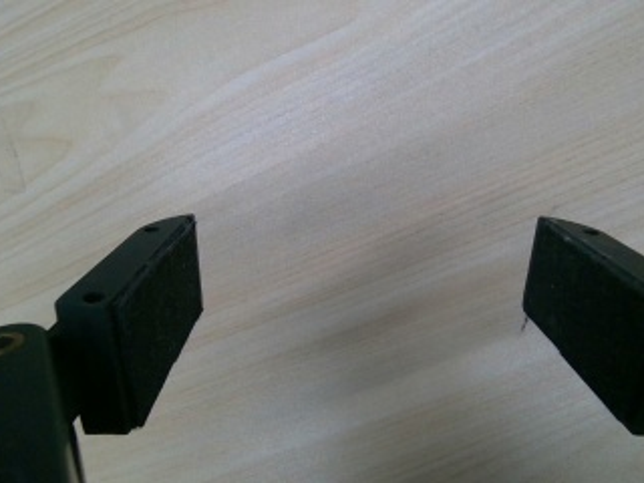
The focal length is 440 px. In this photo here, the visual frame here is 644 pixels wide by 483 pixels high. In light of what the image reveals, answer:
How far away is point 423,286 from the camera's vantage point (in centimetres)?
14.0

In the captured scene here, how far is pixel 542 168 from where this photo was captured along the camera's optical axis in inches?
5.30

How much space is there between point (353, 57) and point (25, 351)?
4.99 inches

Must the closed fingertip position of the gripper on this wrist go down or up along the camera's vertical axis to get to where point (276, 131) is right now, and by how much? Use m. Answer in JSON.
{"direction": "up", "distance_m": 0.040}

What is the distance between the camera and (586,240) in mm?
87

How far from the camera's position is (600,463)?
12.7 cm

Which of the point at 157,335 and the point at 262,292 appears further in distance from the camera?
the point at 262,292

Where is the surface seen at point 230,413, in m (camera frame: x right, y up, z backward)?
(-0.031, -0.059, -0.150)

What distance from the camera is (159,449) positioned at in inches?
6.10

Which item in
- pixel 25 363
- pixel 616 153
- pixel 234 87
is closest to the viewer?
pixel 25 363

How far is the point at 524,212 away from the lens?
5.32 inches

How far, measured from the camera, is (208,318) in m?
0.154

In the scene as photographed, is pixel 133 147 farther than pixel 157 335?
Yes

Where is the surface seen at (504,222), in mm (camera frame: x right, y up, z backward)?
(57, 6, -136)

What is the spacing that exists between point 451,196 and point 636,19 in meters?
0.078

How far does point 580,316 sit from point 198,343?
4.69 inches

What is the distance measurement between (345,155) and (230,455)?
0.109 metres

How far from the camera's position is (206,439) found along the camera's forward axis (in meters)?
0.152

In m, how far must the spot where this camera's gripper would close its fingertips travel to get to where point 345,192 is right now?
0.040

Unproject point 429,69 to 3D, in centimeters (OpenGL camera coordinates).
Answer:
(3.6, 5.7, -14.3)

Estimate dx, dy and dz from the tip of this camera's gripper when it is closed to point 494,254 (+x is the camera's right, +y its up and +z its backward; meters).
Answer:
(0.041, -0.002, -0.025)

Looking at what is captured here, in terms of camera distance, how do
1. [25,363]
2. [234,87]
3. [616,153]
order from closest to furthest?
1. [25,363]
2. [616,153]
3. [234,87]

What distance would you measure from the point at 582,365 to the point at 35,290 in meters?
0.182

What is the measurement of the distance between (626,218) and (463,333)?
60mm

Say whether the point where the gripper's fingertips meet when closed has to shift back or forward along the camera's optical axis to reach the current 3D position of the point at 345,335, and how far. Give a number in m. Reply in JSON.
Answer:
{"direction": "forward", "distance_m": 0.033}

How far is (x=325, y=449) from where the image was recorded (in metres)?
0.143

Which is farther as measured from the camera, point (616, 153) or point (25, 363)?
point (616, 153)
